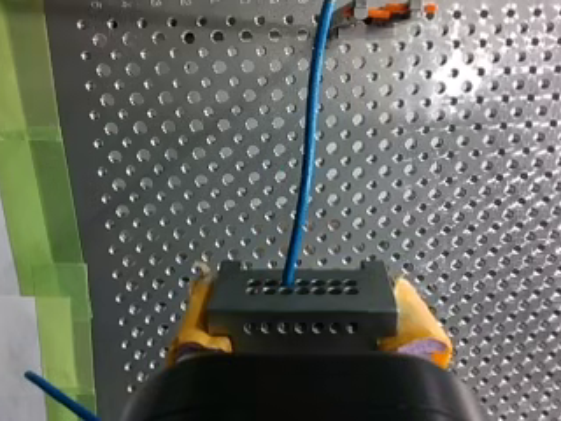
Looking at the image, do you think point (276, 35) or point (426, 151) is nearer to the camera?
point (276, 35)

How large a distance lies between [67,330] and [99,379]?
4.9 centimetres

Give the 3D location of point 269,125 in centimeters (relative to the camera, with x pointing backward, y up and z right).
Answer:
(-39.0, 6.3, -0.8)

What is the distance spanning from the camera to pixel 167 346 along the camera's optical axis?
42.9 cm

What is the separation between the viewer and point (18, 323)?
417 mm

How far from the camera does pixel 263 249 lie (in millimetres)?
415

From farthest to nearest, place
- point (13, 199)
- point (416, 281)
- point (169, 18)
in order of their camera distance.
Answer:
point (416, 281) > point (13, 199) > point (169, 18)

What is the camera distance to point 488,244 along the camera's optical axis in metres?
0.426

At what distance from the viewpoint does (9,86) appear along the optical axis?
0.373 m

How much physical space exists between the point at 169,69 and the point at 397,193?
193 mm

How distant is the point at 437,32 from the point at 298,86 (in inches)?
4.20

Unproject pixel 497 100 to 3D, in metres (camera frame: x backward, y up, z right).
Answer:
(-0.397, 0.082, 0.163)

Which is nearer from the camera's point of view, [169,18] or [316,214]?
[169,18]

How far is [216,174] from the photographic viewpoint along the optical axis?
1.302 ft

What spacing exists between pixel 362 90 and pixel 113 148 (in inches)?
7.35

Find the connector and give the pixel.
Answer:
[300,307]

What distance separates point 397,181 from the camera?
16.18 inches

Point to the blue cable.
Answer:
(305,176)

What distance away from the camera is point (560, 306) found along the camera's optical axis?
44.5 centimetres
